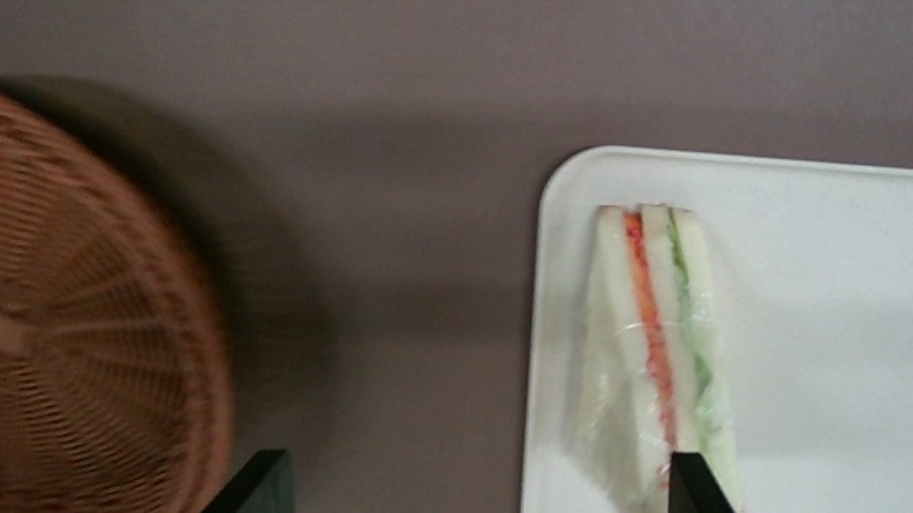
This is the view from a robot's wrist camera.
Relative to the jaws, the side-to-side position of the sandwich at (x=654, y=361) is 6.7 cm right.
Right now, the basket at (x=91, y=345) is 30.0 cm from the gripper tips.
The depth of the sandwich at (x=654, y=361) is 29.0 cm.
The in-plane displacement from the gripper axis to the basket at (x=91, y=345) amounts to 23.2 cm left and 3.0 cm down.
